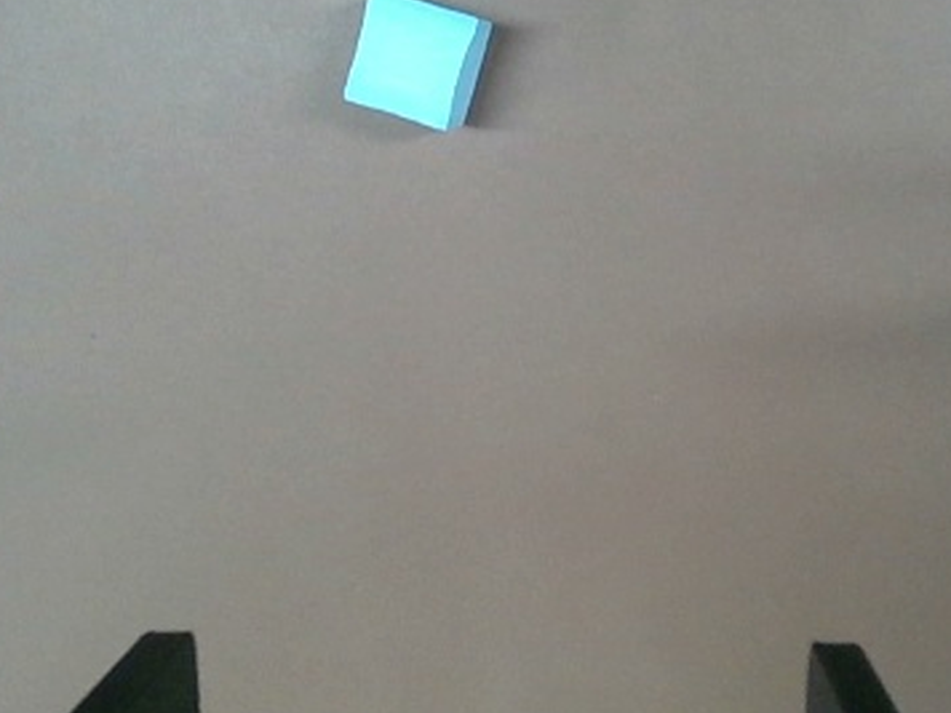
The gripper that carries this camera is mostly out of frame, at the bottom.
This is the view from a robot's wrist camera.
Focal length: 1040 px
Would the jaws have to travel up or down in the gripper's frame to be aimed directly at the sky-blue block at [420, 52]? You'd move up.
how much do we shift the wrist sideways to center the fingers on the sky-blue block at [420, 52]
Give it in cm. From here, 6.8 centimeters to the left.
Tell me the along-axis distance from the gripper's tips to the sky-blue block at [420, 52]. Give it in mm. That'd be 393 millimeters.
